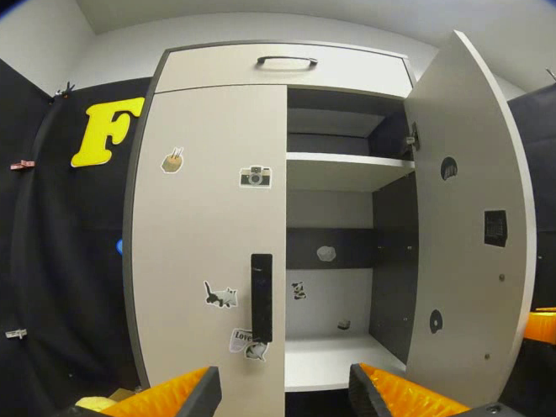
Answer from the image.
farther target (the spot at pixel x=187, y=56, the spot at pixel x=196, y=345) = the spot at pixel x=187, y=56
